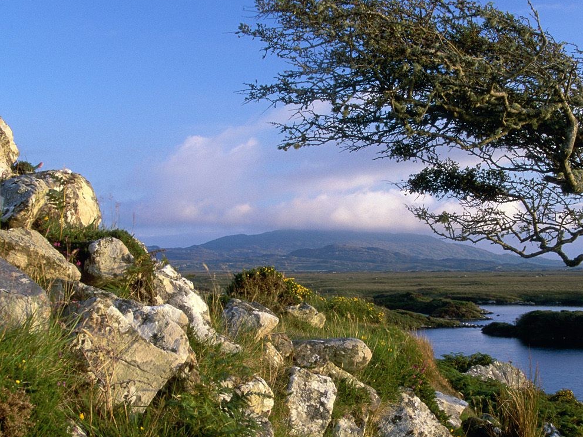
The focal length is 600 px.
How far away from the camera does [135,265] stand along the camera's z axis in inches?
312

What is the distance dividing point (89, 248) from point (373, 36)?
5191 mm

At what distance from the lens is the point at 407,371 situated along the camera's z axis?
10.4 meters

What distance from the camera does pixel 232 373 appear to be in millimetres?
6898

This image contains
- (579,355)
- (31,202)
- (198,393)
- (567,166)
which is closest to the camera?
(198,393)

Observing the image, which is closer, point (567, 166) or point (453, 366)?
point (567, 166)

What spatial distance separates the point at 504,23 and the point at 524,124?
5.51 feet

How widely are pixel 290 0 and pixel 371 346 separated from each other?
6.13 m

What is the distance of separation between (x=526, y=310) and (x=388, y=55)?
213 feet

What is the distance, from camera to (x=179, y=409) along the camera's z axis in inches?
217

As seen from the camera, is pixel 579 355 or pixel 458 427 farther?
pixel 579 355

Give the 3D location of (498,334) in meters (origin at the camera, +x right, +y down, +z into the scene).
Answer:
(15.87, 8.90, 44.26)

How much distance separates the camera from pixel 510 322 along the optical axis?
52.2 metres

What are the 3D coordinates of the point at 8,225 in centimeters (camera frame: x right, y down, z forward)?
(-333, 10, 757)

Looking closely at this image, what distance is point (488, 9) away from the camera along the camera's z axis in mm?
9717

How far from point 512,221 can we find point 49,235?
7443 millimetres

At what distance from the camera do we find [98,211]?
9.56m

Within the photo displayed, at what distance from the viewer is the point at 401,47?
9.40 metres

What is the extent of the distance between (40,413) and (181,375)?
1.52 metres

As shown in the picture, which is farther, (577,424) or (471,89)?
(577,424)

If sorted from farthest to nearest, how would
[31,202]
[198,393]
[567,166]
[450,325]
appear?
[450,325] > [567,166] > [31,202] > [198,393]

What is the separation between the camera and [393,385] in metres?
9.81

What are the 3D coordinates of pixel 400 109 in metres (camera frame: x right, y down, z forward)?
(1.65, -1.64, 8.97)
